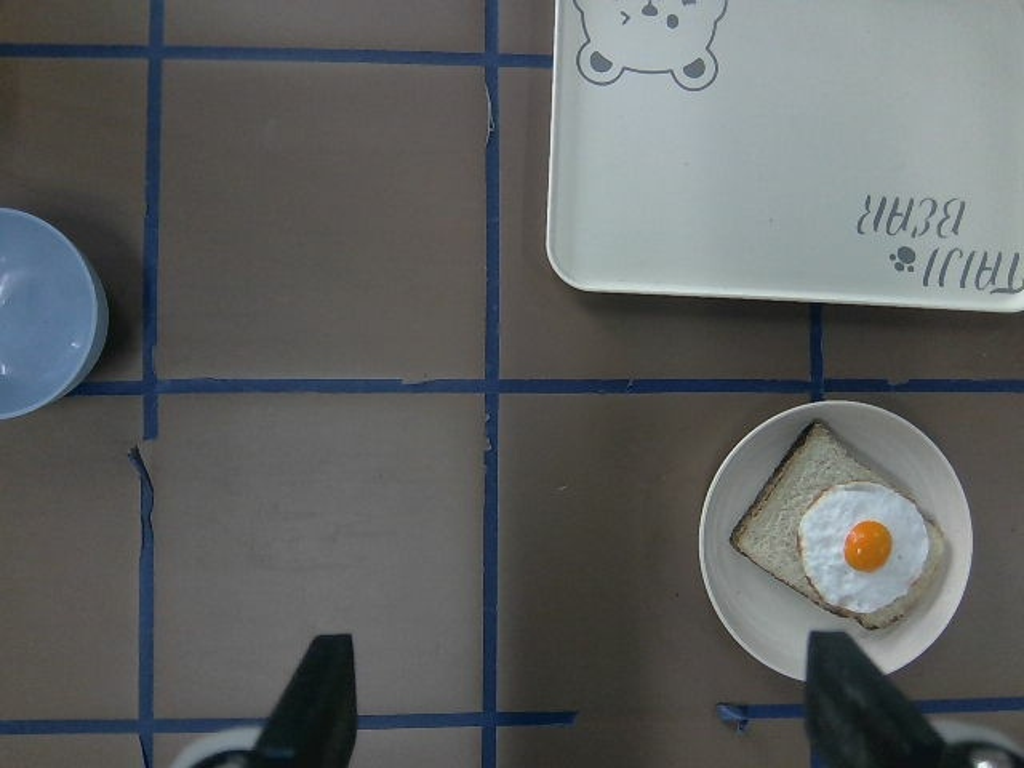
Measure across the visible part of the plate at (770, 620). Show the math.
True span ≈ 19.7 cm
Edge pixels: (699, 549), (972, 528)
Span in the image = √((972 − 699)² + (549 − 528)²) = 274 px
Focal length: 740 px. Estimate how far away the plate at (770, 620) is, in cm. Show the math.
Depth = focal length × true span ÷ span in the image = 740 × 19.7 ÷ 274 = 53.2 cm
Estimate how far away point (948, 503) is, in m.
0.529
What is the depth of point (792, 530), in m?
0.520
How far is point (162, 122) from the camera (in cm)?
52.6
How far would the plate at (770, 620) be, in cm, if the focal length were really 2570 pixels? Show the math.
Depth = focal length × true span ÷ span in the image = 2570 × 19.7 ÷ 274 = 184.8 cm
